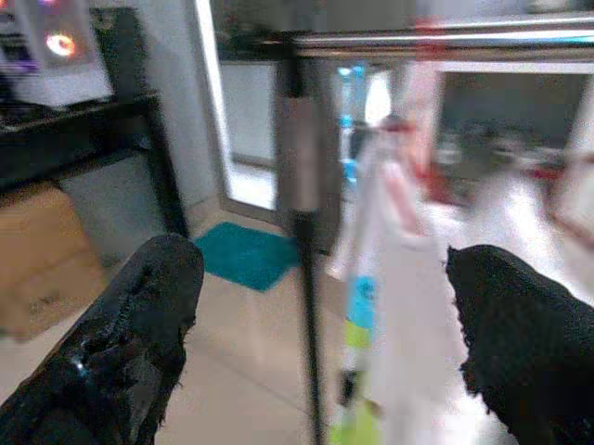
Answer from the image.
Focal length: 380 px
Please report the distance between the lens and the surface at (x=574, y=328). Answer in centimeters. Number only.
6.5
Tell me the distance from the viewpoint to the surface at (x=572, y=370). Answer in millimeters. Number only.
63
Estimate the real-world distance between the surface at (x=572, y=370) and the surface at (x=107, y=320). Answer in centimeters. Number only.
7.8
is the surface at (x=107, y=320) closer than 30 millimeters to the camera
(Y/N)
N
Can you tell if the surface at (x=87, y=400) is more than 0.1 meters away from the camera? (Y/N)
N
